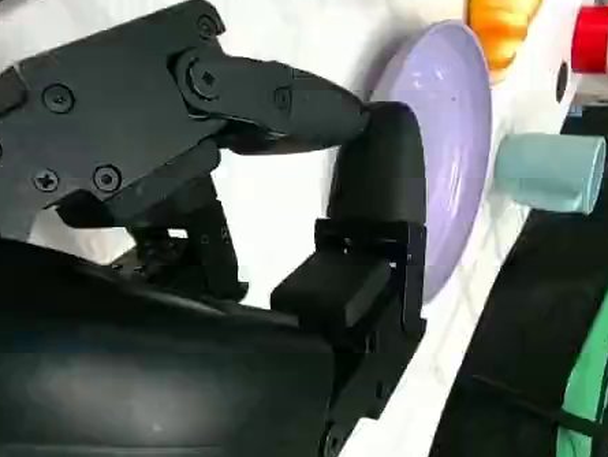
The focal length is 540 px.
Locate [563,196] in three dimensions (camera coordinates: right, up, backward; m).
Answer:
(0.251, 0.031, -0.501)

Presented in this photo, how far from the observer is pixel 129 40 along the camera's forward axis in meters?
0.076

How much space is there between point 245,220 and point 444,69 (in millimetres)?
214

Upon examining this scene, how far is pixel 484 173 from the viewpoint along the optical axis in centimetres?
43.7

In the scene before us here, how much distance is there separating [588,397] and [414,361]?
1.910ft

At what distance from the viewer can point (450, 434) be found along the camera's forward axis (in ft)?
2.815

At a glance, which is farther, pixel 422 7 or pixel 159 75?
pixel 422 7

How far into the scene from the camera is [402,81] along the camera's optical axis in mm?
336

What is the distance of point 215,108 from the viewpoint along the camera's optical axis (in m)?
0.085

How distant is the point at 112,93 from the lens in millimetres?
75

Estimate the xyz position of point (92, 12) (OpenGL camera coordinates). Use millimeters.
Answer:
(-67, 69, -174)

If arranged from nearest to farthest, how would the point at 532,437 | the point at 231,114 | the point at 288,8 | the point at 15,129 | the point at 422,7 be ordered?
1. the point at 15,129
2. the point at 231,114
3. the point at 288,8
4. the point at 422,7
5. the point at 532,437

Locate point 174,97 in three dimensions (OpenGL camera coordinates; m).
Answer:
(-0.019, 0.020, -0.081)

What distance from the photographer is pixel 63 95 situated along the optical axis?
7.2 cm

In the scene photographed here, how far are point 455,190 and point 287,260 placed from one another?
0.669 feet

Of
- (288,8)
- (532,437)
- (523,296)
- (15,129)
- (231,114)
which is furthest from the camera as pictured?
(523,296)

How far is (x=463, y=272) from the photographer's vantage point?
523 millimetres

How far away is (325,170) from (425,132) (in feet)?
0.396

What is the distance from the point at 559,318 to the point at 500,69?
0.607m

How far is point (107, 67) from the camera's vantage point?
0.074 meters

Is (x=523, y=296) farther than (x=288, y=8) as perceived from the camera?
Yes

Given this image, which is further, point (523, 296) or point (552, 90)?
point (523, 296)

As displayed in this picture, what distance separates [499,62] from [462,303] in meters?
0.240
